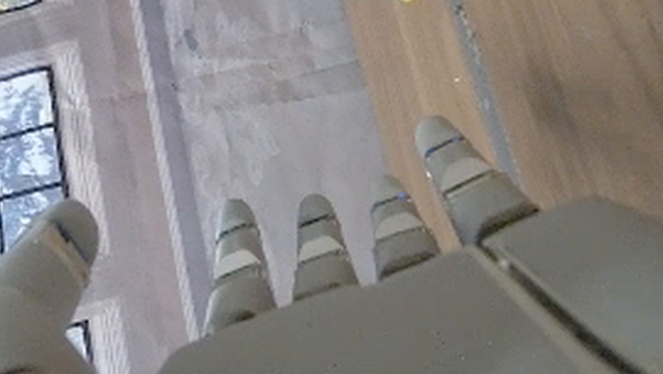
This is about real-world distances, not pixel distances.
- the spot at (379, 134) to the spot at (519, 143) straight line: 0.272 meters
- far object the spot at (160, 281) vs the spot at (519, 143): the spot at (160, 281)
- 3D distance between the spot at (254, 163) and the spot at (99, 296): 0.180 meters
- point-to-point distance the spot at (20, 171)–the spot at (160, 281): 0.168 meters
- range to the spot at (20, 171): 0.481 meters
